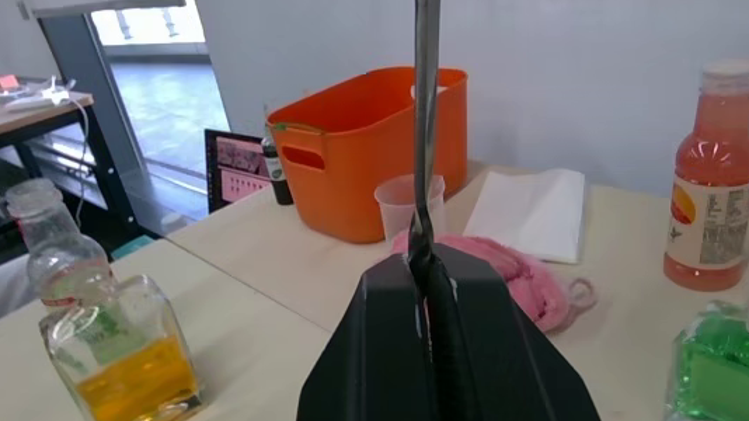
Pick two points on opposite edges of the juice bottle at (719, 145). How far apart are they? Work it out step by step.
True size ≈ 19.3 cm
Edge pixels: (703, 289), (730, 60)
Apparent size = √((730 − 703)² + (289 − 60)²) = 231 px
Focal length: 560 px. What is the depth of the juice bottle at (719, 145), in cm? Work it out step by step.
Distance = focal length × true size ÷ apparent size = 560 × 19.3 ÷ 231 = 46.8 cm
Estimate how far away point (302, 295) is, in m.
0.58
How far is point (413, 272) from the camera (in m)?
0.09
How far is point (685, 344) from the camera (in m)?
0.34
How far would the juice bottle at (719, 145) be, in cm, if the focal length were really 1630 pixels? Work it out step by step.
Distance = focal length × true size ÷ apparent size = 1630 × 19.3 ÷ 231 = 136.2 cm
